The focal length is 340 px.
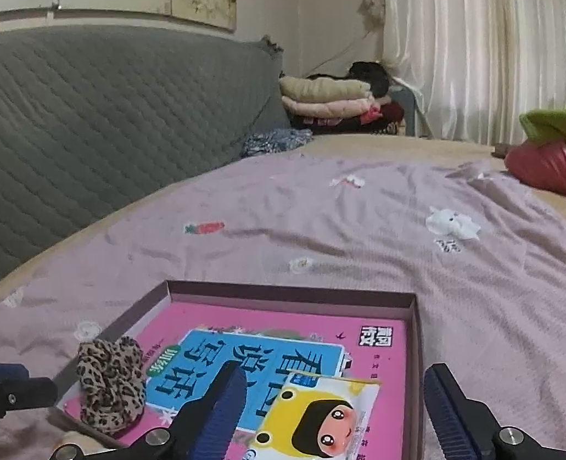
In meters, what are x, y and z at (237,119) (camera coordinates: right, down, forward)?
(-0.203, -0.475, 1.405)

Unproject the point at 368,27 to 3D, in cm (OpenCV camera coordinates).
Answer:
(60.7, -168.3, 236.0)

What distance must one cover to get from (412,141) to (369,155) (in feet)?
1.386

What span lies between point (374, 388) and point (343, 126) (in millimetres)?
1758

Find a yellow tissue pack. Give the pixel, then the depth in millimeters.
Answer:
(317, 434), 186 millimeters

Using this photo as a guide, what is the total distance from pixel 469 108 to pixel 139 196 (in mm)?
2445

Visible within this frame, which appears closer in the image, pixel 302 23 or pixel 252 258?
pixel 252 258

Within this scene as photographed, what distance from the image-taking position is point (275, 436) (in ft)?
0.620

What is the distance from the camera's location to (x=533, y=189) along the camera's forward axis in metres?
0.734

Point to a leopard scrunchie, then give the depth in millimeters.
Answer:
(111, 385), 234 millimeters

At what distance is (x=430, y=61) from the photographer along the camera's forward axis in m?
2.258

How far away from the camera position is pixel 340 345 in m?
0.297

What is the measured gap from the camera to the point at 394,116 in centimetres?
208.6

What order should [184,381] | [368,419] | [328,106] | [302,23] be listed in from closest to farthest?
[368,419] < [184,381] < [328,106] < [302,23]

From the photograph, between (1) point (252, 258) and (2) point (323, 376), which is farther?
(1) point (252, 258)

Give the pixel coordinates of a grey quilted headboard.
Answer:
[42,123]

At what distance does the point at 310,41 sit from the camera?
2.534m

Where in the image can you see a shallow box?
(413,398)

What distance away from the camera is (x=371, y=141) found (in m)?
1.427

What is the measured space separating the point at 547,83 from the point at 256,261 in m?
2.784

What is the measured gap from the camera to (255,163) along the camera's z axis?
102.2 cm
